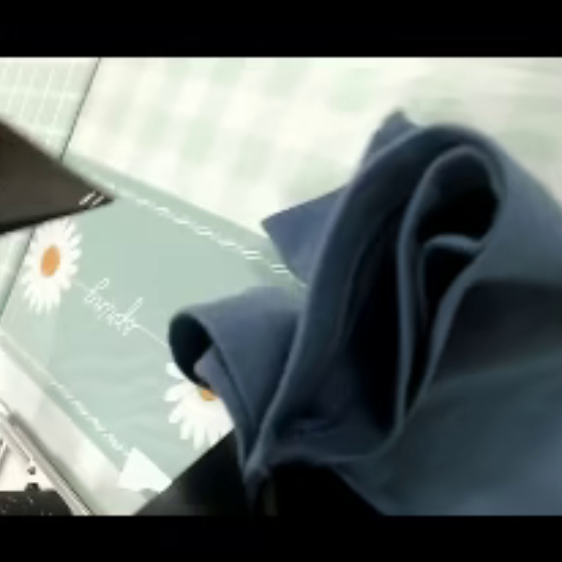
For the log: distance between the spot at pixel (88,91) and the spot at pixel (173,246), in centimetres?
approx. 29.2 centimetres
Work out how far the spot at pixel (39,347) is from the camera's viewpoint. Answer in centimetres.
approx. 72.7 centimetres
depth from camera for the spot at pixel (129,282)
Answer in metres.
approx. 0.644 metres
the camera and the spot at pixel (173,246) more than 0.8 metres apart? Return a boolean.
false
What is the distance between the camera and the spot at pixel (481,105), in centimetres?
approx. 44.5 centimetres
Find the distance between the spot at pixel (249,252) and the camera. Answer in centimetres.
approx. 54.8 centimetres
